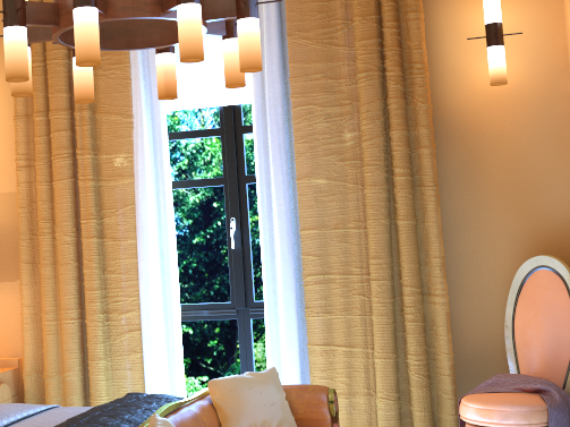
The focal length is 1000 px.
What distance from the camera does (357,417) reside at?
549cm

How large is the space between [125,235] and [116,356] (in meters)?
0.70

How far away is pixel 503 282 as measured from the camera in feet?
18.1

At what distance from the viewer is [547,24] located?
5.48 m

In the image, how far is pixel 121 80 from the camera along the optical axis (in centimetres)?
574

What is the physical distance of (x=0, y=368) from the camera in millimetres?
5866

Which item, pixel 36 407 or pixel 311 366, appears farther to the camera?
pixel 311 366

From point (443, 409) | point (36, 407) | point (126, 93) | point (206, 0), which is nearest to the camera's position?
point (206, 0)

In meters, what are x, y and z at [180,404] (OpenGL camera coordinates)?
(-0.45, -0.83, -4.36)

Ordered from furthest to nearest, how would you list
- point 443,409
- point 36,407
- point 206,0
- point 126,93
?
1. point 126,93
2. point 443,409
3. point 36,407
4. point 206,0

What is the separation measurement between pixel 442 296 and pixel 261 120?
1.37 meters

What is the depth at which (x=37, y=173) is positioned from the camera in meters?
5.76

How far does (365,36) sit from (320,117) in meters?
0.49

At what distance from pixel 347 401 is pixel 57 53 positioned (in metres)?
2.56

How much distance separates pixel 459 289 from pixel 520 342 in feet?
1.41

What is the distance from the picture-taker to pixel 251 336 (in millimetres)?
6007

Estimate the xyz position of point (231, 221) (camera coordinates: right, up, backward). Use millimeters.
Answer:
(-318, -47, -5991)

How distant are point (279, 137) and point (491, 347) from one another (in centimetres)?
158

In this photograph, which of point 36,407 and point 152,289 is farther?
point 152,289

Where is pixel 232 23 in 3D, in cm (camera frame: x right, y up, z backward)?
(-22, 79, -415)

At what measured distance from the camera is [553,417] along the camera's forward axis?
4804mm

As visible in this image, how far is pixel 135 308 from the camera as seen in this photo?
5.72 metres

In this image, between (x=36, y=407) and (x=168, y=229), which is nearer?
(x=36, y=407)
